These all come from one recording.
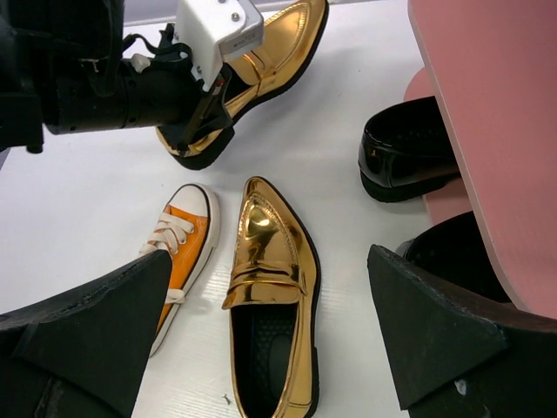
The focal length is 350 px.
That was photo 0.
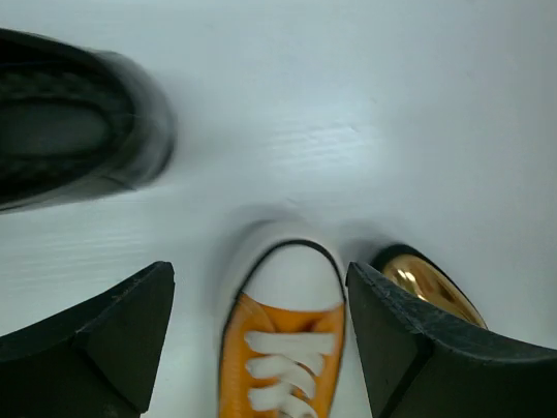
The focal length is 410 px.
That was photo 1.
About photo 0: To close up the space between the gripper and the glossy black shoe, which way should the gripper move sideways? Right
